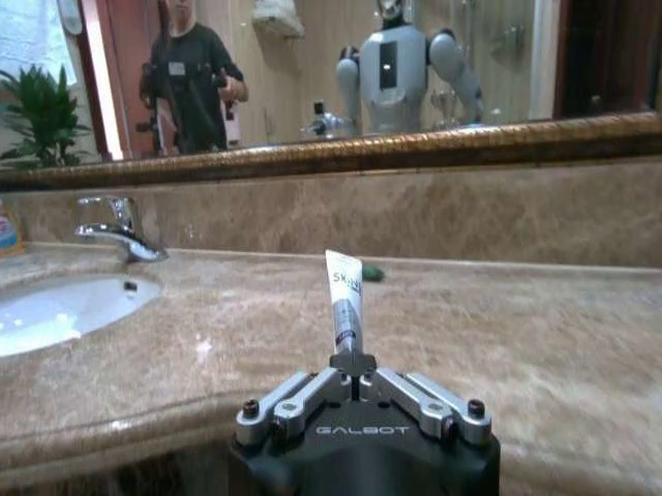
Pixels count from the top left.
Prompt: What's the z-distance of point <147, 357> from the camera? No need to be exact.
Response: 41 cm.

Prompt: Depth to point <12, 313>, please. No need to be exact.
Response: 63 cm.

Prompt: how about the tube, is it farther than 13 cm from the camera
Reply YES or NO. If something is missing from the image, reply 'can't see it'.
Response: YES.

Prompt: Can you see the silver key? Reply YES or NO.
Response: NO.

